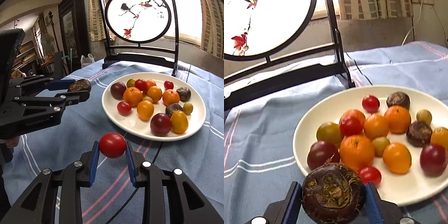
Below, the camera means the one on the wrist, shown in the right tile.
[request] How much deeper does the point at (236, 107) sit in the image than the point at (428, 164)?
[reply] The range offset of the point at (236, 107) beyond the point at (428, 164) is 28.3 cm.
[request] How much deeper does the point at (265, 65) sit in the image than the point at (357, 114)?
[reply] The range offset of the point at (265, 65) beyond the point at (357, 114) is 13.4 cm.
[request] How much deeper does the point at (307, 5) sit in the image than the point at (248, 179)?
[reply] The range offset of the point at (307, 5) beyond the point at (248, 179) is 13.4 cm.
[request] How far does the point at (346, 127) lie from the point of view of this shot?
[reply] The distance between the lens and the point at (346, 127) is 25.0 cm.
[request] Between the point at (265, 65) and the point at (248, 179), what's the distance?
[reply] The actual distance between the point at (265, 65) and the point at (248, 179) is close to 27.1 cm.
